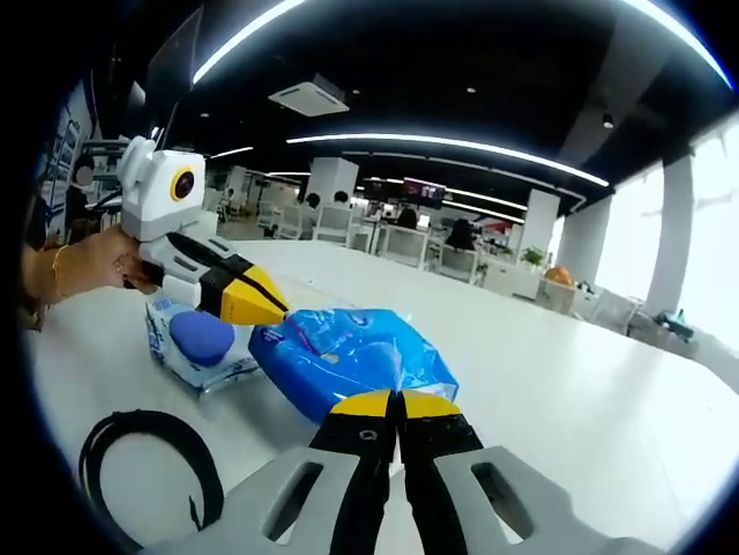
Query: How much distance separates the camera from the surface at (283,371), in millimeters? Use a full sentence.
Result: The estimated depth of the surface at (283,371) from the camera is 142 mm.
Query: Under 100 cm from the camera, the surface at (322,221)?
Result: No
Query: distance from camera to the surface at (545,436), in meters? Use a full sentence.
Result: The surface at (545,436) lies at roughly 0.188 m from the camera.
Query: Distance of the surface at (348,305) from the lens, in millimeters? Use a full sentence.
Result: From the lens, the surface at (348,305) is about 457 mm away.
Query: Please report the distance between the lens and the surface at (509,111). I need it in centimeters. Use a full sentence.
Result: The surface at (509,111) is at a depth of 237.3 cm.
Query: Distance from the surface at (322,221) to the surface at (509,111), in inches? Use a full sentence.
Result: The surface at (509,111) and the surface at (322,221) sit about 112.4 in from each other.
